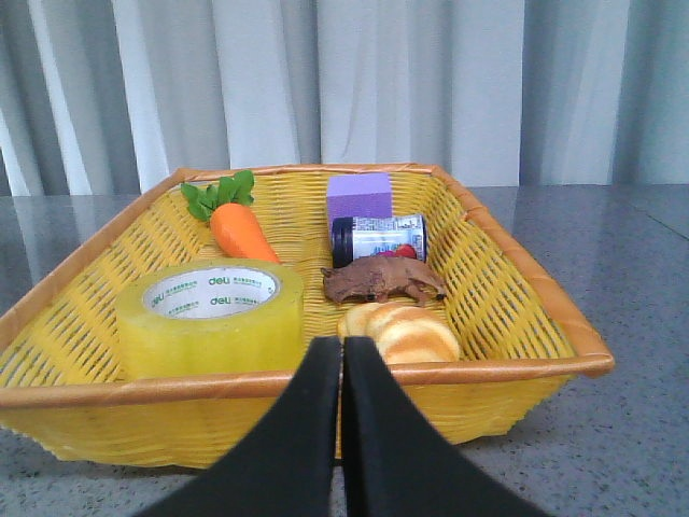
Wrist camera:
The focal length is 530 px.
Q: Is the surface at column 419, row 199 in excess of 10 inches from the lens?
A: Yes.
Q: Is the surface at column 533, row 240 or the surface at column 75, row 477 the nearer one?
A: The surface at column 75, row 477.
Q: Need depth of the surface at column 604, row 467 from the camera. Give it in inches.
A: 10 inches.
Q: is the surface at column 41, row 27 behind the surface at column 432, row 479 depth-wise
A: Yes.
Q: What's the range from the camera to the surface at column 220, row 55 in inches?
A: 26 inches.
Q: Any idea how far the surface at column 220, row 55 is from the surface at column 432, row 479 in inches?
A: 27 inches.
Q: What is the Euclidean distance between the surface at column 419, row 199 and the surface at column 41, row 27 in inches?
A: 20 inches.
